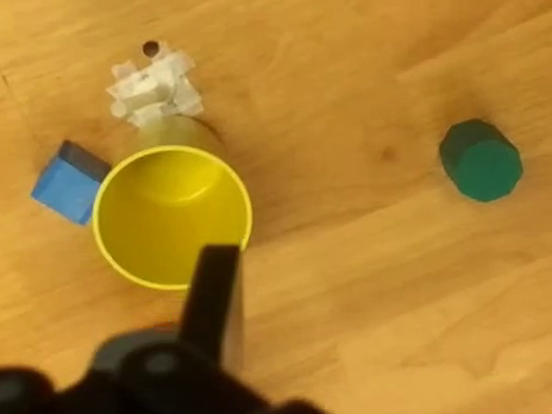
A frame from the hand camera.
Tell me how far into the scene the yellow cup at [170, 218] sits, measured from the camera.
19.7 inches or so.
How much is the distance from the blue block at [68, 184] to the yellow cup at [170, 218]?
approx 2.4 inches
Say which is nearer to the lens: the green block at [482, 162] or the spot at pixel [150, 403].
It's the spot at pixel [150, 403].
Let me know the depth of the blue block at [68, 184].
Somewhere near 18.8 inches.
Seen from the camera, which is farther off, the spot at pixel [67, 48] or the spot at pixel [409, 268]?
The spot at pixel [409, 268] is the farther one.
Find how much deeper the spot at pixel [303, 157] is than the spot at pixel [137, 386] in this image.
Around 15.9 inches deeper.
